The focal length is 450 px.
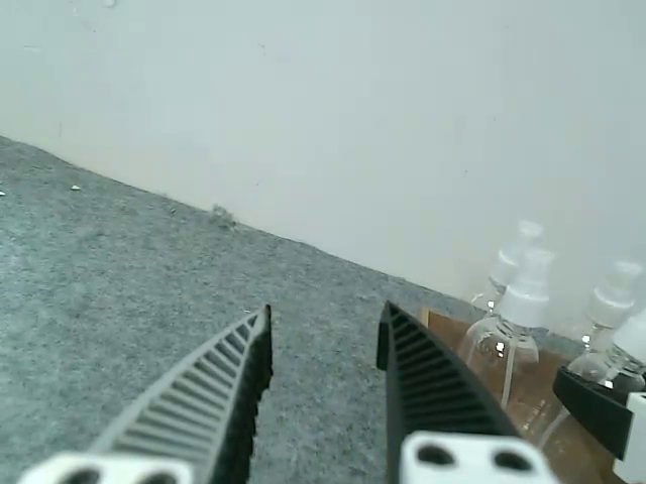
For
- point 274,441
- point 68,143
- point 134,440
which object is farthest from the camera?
point 68,143

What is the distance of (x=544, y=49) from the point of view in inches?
15.15

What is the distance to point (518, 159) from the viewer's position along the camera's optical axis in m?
0.427

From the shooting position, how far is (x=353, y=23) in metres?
0.411

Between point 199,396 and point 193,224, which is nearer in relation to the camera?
point 199,396

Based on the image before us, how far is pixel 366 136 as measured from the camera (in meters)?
0.450

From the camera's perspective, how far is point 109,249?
0.393 meters

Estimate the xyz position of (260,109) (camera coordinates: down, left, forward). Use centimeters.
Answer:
(-13.7, 6.0, 46.2)

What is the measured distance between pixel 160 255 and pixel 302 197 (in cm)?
16.0

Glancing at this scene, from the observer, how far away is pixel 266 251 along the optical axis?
0.451m

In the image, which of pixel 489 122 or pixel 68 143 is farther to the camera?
pixel 68 143

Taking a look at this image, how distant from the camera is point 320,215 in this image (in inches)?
19.36

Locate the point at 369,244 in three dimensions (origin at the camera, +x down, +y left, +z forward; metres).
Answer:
(0.000, -0.053, 0.491)

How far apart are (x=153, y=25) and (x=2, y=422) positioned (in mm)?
379

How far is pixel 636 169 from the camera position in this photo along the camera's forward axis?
405 mm

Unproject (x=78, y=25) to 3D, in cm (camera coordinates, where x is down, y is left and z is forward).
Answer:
(-22.8, 25.2, 47.5)

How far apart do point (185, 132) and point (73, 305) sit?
23.3cm

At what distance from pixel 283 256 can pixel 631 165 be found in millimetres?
327

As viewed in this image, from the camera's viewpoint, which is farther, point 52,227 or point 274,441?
point 52,227

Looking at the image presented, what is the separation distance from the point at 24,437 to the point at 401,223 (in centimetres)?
36.0

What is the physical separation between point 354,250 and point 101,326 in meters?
0.266

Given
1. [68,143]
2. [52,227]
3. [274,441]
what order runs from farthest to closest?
[68,143], [52,227], [274,441]

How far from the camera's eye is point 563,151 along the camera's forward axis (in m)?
0.414
